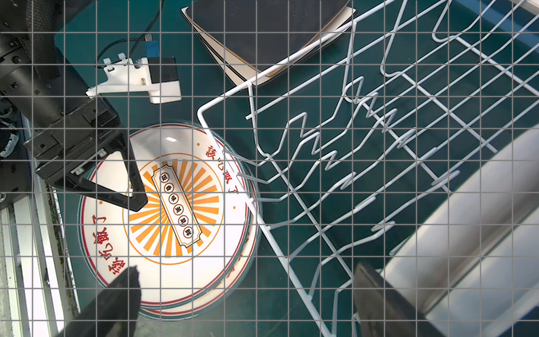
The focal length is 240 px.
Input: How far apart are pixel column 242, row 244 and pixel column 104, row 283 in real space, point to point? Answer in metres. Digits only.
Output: 0.159
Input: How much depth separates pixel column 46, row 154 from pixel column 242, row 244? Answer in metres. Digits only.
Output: 0.109
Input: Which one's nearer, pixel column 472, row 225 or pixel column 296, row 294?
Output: pixel column 472, row 225
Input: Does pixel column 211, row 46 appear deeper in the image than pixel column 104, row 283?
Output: yes
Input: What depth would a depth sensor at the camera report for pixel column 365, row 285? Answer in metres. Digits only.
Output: 0.094
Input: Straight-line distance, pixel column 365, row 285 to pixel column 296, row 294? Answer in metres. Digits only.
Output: 0.216
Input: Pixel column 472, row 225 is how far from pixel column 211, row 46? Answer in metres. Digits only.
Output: 0.372
